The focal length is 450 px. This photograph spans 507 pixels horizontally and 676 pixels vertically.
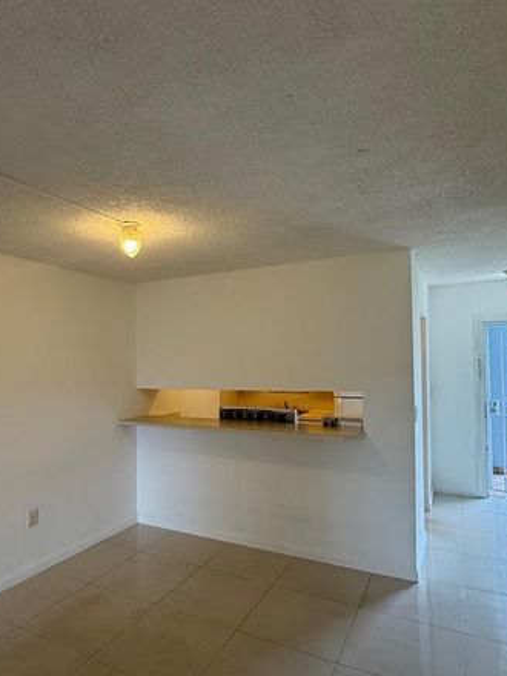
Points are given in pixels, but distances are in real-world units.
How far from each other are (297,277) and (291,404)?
1.18m

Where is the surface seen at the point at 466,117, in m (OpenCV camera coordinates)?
(0.69, -0.73, 1.62)

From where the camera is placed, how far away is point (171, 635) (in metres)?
2.48

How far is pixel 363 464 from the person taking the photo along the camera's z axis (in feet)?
11.2

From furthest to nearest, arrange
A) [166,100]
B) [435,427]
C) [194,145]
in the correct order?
[435,427] → [194,145] → [166,100]

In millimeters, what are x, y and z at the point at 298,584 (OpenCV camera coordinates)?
(301, 1726, 3130)

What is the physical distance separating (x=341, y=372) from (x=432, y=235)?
3.67ft

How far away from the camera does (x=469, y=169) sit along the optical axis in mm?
2057

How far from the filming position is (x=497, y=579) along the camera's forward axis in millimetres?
3297

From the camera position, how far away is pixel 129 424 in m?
4.07

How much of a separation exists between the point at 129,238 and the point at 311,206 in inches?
37.4

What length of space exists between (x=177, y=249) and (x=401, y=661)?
107 inches

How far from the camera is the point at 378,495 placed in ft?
11.0

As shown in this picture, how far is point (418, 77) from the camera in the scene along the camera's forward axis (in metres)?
1.37

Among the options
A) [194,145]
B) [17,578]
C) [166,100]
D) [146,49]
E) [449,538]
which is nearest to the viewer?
[146,49]

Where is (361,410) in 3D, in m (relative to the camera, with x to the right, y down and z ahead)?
(0.81, 0.57, 3.53)

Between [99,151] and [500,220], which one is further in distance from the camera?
[500,220]

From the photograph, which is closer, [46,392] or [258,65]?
[258,65]

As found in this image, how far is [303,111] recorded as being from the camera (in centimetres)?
150

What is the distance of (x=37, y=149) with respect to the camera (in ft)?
5.36

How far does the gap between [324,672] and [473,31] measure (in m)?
2.64

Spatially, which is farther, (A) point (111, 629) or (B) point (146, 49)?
(A) point (111, 629)

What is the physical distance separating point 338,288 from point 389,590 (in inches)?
84.5
